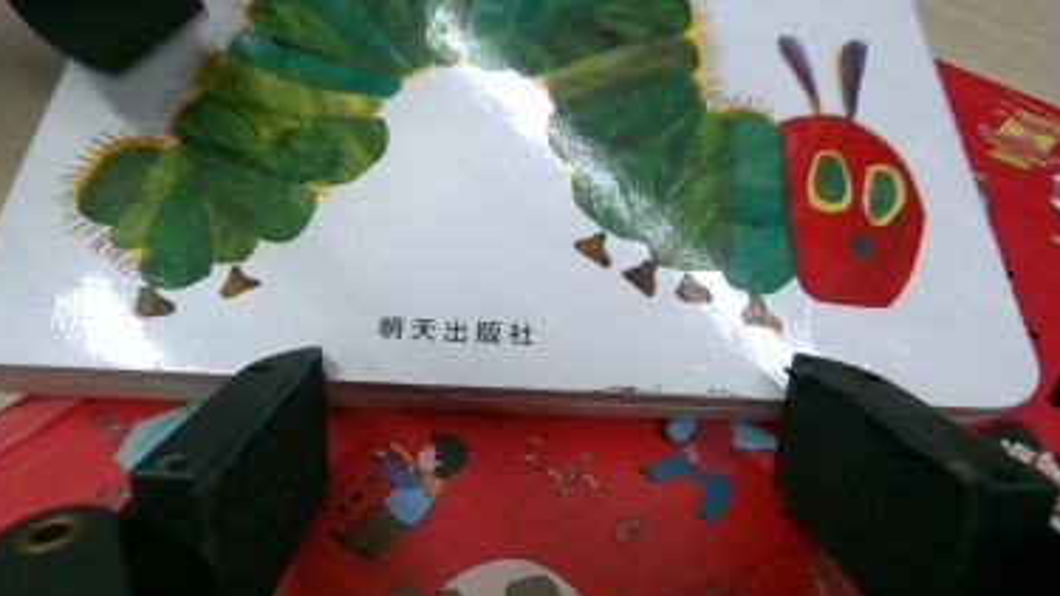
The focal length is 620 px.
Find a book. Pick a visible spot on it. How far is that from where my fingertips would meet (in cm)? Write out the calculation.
Where the fingertips would meet: pixel (539, 374), depth ≈ 11.2 cm
Book: pixel (527, 204), depth ≈ 9.7 cm
Forward = object depth - fingertip depth = 9.7 - 11.2 = -1.5 cm
Right of the fingertips ≈ -0.3 cm
Down from the fingertips ≈ -2.8 cm
Distance = sqrt(forward^2 + right^2 + down^2) = sqrt((-1.5)^2 + (-0.3)^2 + (-2.8)^2) = 3.2 cm
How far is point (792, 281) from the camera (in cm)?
9.3
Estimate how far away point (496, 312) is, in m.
0.090
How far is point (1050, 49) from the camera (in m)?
0.199
